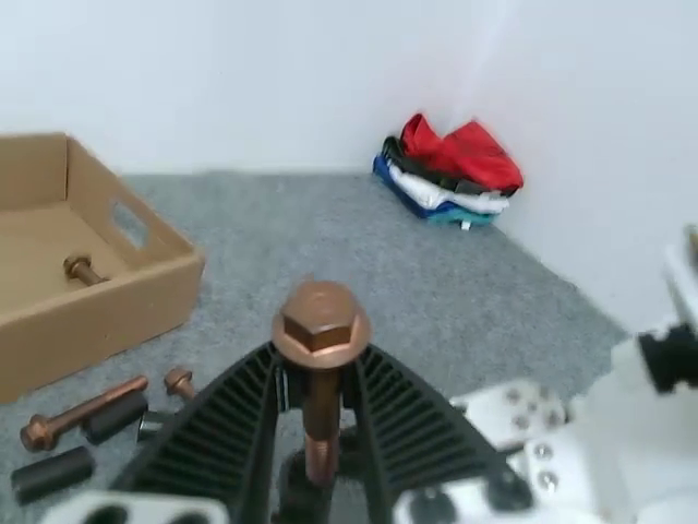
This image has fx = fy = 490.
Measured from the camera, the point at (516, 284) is 652 mm away.
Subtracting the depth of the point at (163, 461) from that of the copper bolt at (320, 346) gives 23 mm.
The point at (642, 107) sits 611 mm from the camera.
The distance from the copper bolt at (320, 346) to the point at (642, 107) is 659 mm.
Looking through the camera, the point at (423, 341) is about 482 mm away.
